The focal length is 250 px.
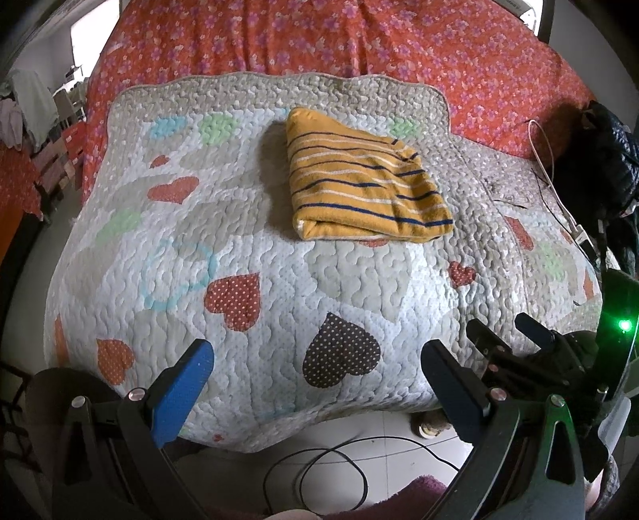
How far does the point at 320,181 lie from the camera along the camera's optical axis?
0.873 feet

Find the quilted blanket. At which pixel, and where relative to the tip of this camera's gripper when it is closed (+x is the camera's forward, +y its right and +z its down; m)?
(260,280), offset (0.109, -0.058, -0.022)

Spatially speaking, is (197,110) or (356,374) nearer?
(356,374)

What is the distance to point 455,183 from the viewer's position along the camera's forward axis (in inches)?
14.63

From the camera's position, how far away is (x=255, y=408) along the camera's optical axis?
8.34 inches

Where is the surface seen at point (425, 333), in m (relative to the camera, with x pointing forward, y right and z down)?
(0.254, 0.123, 0.075)

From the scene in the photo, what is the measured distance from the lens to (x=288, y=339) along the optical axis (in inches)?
8.76

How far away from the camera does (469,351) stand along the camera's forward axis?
0.264 m

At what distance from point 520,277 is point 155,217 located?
550mm

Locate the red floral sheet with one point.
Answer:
[360, 44]

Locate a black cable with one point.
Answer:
(340, 460)

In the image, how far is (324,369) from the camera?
22.1cm

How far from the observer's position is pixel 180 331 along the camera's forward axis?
8.43 inches

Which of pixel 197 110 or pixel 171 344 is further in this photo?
pixel 197 110

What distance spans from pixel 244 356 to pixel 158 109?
0.561 m

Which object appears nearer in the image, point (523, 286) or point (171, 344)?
point (171, 344)

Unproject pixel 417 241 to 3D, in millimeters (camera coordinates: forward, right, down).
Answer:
(303, 131, -35)

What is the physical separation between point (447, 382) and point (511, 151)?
84.6 centimetres

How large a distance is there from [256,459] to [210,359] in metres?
0.524

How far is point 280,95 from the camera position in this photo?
1.401 ft

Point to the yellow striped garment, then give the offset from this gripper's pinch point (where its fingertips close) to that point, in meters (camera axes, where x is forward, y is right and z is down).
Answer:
(366, 180), offset (0.147, 0.058, -0.140)
